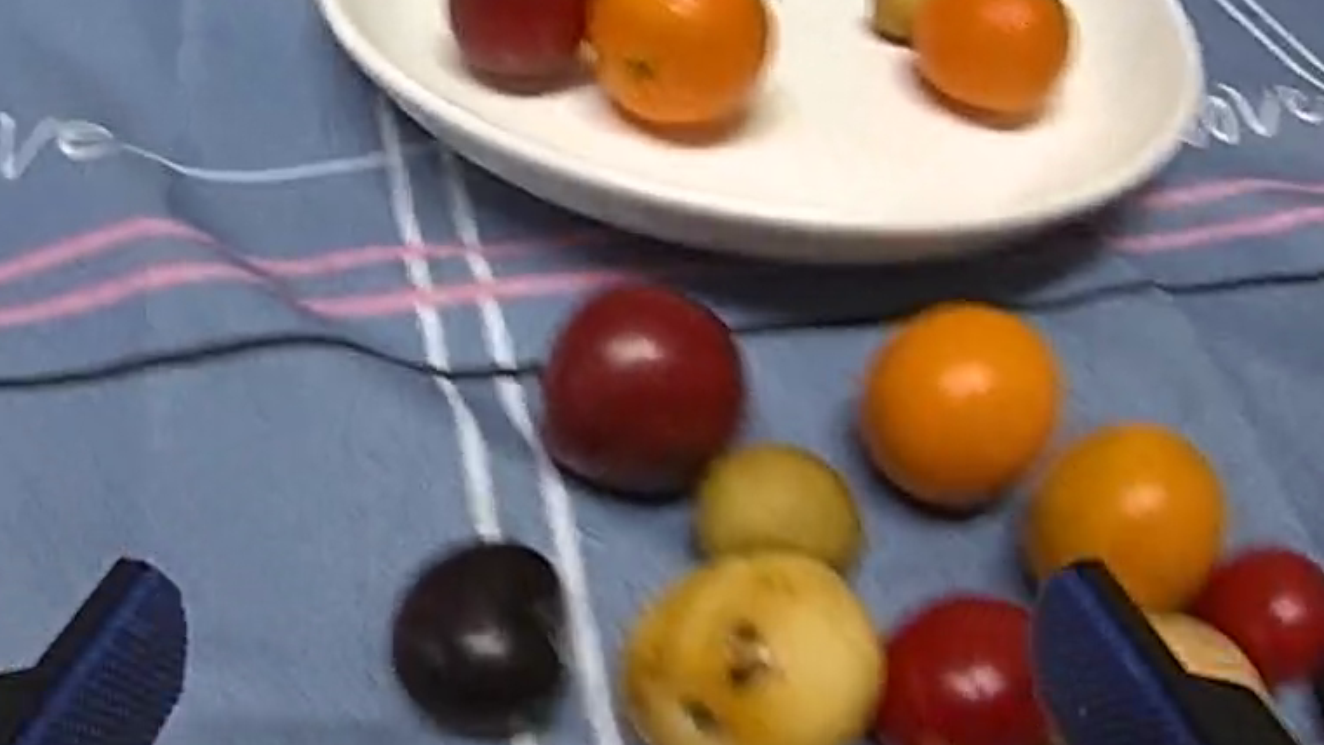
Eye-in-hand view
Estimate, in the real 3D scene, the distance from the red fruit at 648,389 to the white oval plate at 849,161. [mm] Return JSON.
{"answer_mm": 111}
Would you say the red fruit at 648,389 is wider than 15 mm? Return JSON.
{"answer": true}
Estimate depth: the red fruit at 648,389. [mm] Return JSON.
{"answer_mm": 179}
